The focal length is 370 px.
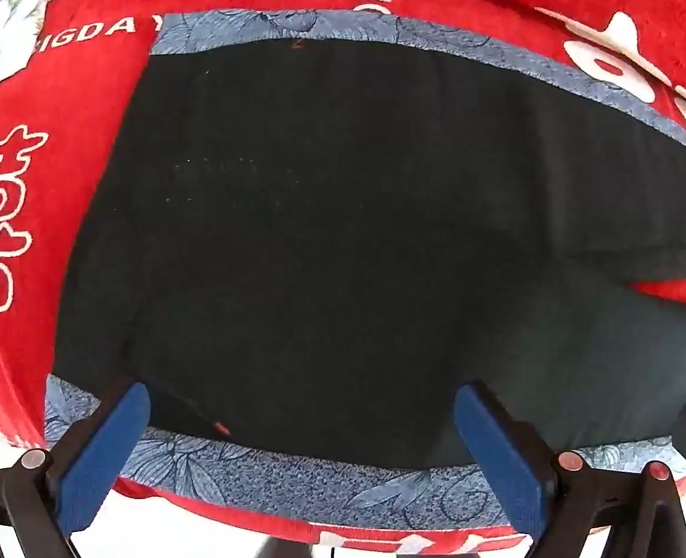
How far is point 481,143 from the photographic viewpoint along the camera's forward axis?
214 millimetres

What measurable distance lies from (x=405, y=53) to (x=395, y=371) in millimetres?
213

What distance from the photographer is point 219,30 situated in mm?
237

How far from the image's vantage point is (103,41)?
239 mm

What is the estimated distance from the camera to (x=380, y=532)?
0.211 m

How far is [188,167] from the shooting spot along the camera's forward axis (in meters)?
0.215

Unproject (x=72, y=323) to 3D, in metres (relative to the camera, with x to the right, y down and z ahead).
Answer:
(-0.172, 0.030, 0.188)

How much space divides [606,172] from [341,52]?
0.215 meters

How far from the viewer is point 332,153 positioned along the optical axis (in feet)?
0.695

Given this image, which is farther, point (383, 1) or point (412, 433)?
point (383, 1)

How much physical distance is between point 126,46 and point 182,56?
75 mm

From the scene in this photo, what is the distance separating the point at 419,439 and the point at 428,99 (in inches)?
8.16

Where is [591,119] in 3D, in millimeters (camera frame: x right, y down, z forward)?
(204, -124, 226)

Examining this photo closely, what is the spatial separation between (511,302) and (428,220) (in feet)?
0.213

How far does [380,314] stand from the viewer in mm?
186

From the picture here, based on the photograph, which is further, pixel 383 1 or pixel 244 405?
pixel 383 1

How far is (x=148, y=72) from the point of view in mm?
233

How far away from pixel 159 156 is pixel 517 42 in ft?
1.025

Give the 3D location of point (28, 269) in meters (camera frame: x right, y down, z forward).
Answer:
(-0.234, -0.007, 0.202)

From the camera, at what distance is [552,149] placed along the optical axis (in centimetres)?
21.7
